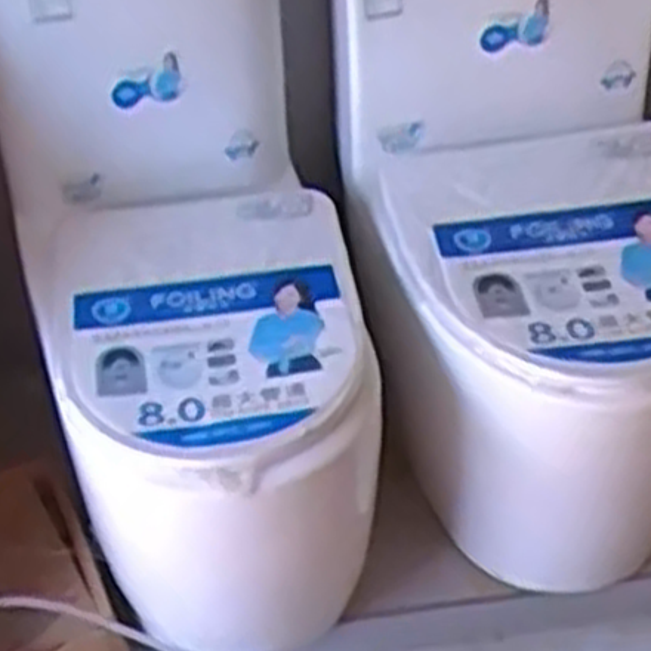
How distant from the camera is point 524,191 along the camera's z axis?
1499 mm

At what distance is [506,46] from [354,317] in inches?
17.43

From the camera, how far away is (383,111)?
1.589m

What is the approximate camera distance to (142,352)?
1.326 m

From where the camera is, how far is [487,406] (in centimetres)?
132.5

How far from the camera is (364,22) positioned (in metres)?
1.520

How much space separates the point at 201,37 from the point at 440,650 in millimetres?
872

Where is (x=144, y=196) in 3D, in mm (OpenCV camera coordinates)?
(-244, -173, 1587)

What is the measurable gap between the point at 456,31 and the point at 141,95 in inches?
16.15

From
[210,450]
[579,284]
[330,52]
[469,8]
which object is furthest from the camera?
[330,52]

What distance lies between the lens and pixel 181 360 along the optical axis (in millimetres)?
1308

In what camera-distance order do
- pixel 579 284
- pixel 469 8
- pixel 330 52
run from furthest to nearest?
pixel 330 52 > pixel 469 8 > pixel 579 284

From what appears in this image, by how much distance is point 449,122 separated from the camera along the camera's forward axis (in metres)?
1.603

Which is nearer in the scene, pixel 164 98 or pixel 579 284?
pixel 579 284

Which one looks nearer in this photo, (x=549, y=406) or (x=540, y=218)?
(x=549, y=406)

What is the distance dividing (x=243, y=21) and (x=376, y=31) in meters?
0.169

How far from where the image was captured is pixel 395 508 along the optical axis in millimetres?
1519

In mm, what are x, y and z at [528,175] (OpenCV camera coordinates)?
(257, -189, 1536)

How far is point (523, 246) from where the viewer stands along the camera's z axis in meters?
1.464

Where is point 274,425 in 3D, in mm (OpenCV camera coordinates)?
(-54, 105, 1232)

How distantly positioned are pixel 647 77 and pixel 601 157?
0.167m

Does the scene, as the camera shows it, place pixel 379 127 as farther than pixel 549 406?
Yes

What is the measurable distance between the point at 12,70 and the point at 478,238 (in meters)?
0.618
